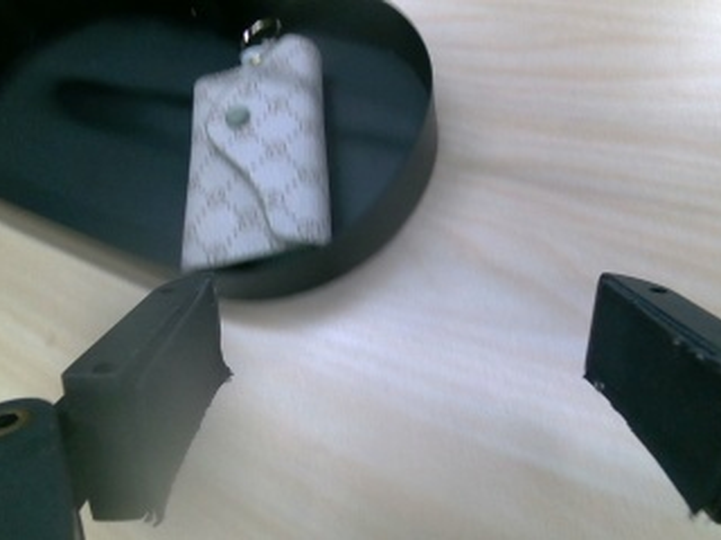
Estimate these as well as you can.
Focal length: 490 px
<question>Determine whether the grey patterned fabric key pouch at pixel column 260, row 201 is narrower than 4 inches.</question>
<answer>yes</answer>
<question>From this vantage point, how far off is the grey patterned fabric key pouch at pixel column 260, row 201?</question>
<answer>about 187 millimetres</answer>
